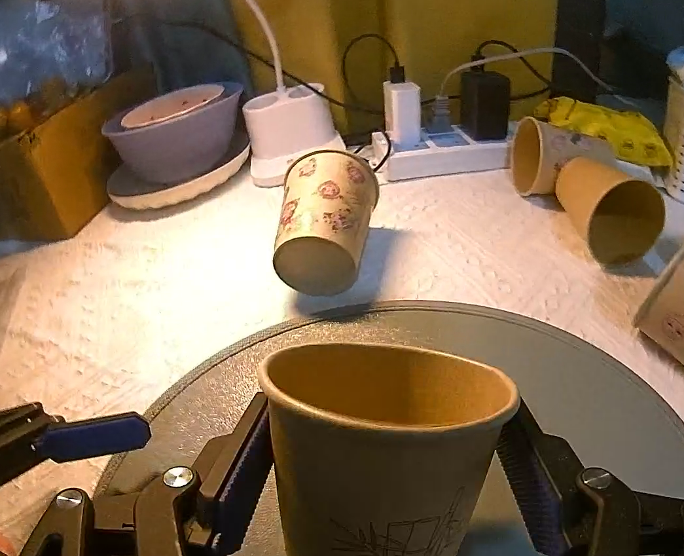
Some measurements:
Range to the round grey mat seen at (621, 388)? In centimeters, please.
16.9 cm
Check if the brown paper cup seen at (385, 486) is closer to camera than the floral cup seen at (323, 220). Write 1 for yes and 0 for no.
1
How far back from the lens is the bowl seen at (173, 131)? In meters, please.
0.350 m
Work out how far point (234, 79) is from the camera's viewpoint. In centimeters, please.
42.8 cm
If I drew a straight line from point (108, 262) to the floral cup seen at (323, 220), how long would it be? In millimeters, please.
227 mm
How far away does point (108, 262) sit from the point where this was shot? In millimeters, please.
330 mm
